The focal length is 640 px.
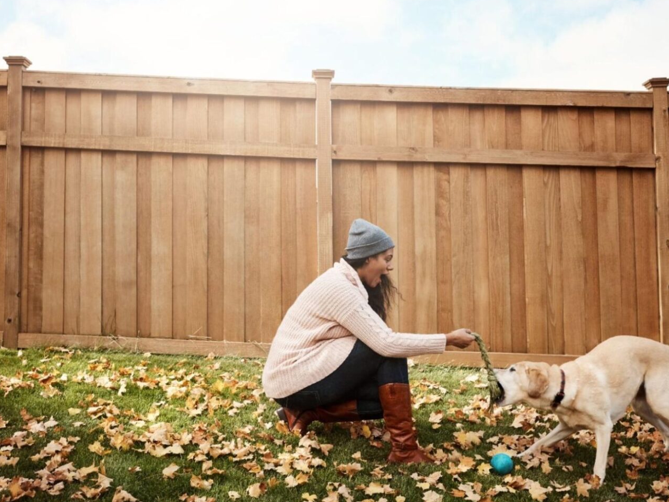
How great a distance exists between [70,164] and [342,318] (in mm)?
3676

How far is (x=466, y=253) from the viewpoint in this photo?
6.26 meters

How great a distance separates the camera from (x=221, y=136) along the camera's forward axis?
6180 millimetres

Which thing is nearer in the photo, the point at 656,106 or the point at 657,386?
the point at 657,386

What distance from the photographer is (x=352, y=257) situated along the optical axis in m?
3.90

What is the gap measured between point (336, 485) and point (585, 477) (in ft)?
4.66

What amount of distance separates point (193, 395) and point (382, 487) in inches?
75.0

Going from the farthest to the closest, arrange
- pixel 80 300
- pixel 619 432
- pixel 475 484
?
1. pixel 80 300
2. pixel 619 432
3. pixel 475 484

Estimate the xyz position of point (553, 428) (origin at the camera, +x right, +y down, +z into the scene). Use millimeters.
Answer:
(1486, 1206, 4407)

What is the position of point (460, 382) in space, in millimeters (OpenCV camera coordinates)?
(1072, 1116, 5503)

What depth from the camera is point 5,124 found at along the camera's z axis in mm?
6024

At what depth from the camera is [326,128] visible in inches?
243

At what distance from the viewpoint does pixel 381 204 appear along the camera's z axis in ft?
20.5

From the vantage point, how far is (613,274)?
6.28 m

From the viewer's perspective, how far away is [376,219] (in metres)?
6.24

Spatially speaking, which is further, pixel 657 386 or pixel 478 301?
pixel 478 301

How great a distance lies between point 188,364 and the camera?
5632 mm

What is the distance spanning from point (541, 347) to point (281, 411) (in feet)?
10.3

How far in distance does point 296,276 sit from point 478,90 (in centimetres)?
254

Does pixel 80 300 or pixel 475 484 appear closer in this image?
pixel 475 484

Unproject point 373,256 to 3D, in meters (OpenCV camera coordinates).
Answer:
(0.23, 0.03, 3.88)

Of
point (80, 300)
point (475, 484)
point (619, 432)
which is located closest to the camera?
point (475, 484)

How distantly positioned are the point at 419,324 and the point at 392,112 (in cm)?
209
